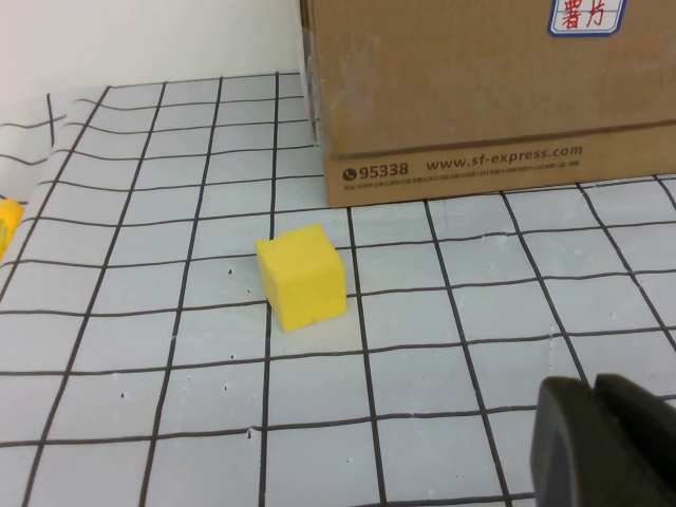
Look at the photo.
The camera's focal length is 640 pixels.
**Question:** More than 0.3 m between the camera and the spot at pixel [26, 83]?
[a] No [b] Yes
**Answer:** b

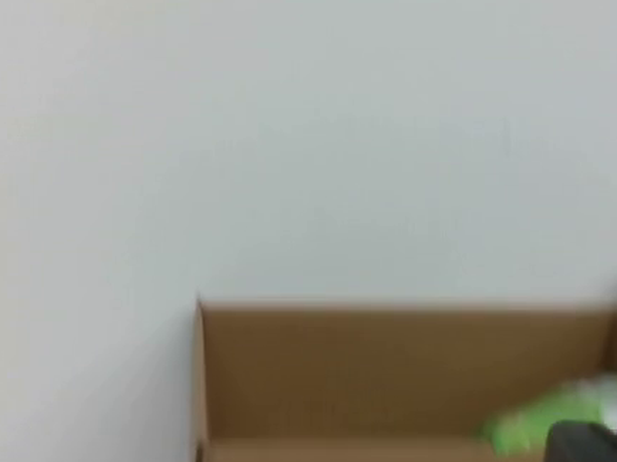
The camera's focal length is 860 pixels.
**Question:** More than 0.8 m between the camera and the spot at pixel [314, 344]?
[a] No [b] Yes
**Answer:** a

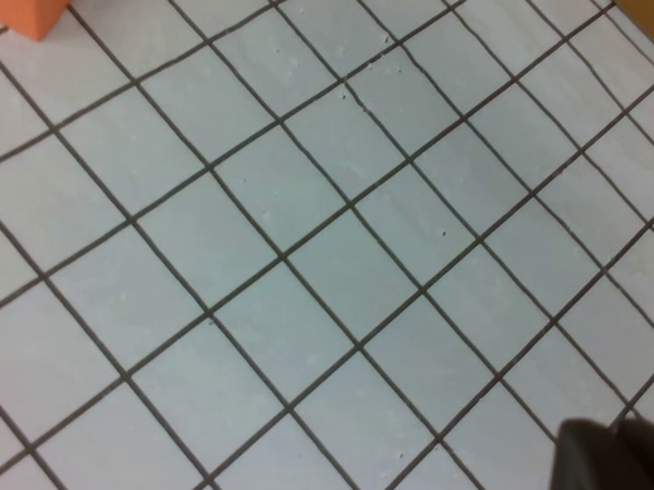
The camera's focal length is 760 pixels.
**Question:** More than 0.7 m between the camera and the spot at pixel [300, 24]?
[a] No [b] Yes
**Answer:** a

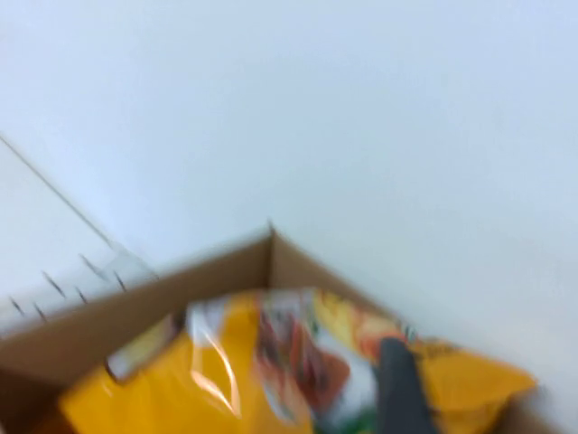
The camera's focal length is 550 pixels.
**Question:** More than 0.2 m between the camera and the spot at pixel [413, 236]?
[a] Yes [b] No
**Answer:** a

